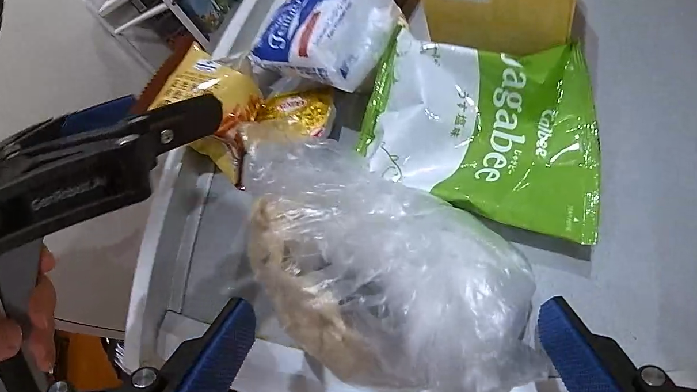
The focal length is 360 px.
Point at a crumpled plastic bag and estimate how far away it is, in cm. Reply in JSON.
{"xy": [381, 257], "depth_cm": 9.4}
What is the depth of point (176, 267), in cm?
18.0
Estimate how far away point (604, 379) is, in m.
0.068
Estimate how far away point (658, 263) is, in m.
0.126
